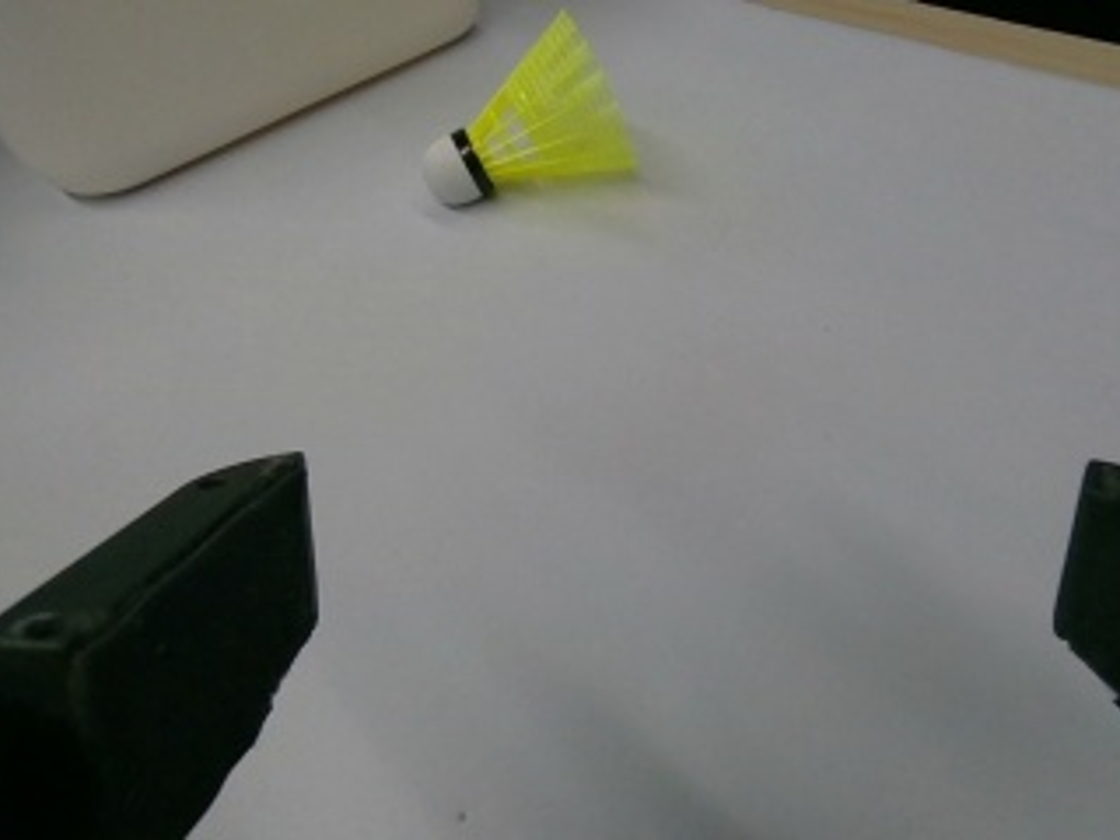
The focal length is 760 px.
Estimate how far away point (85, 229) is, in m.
0.33
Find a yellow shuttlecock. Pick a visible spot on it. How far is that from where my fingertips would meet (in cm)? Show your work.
Where the fingertips would meet: at (668, 464), depth ≈ 11.2 cm
Yellow shuttlecock: at (544, 134), depth ≈ 28.9 cm
Ahead = object depth - fingertip depth = 28.9 - 11.2 = 17.7 cm
Right of the fingertips ≈ -3.3 cm
Down from the fingertips ≈ -11.5 cm
Total distance = √(ahead² + right² + down²) = √(17.7² + (-3.3)² + (-11.5)²) = 21.4 cm
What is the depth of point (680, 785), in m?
0.16
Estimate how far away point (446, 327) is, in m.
0.26
